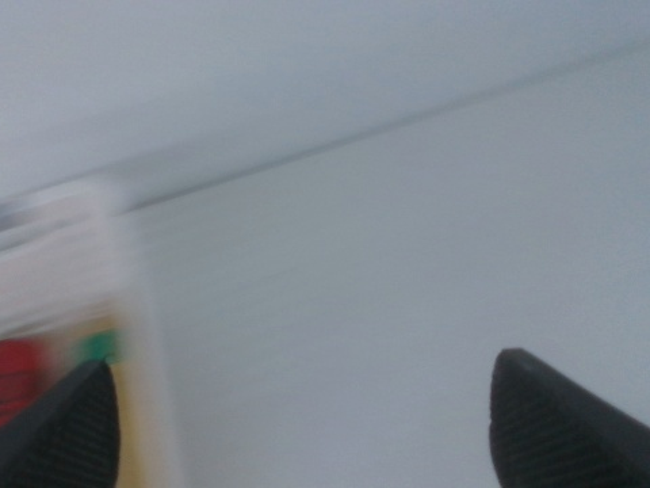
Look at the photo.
In the actual world, the red can seen at (10, 387) is how far from the dustbin seen at (10, 298) in cm?
Answer:
6.4 centimetres.
Say the depth of the red can seen at (10, 387). I need it in cm.
Answer:
42.5 centimetres.
Tell me the distance between the camera and the dustbin seen at (10, 298). I need it in cm.
Answer:
41.6 centimetres.
